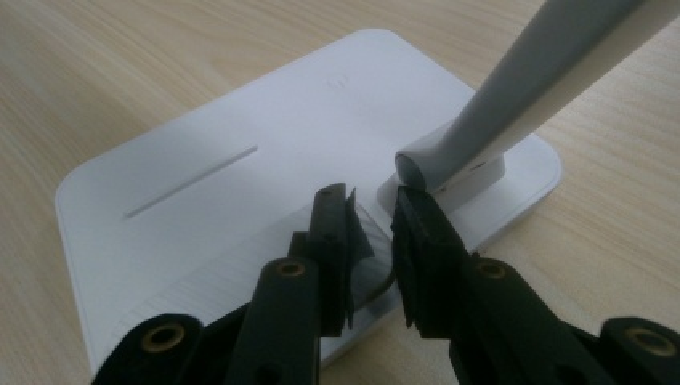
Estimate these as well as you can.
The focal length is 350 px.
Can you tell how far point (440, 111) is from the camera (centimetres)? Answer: about 15.5 centimetres
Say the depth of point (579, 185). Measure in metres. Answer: about 0.144 metres
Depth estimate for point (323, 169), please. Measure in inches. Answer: about 5.6 inches
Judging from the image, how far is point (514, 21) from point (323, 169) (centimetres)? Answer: about 15.3 centimetres
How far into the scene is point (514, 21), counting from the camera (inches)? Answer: about 8.0 inches
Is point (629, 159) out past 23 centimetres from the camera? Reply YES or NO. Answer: NO
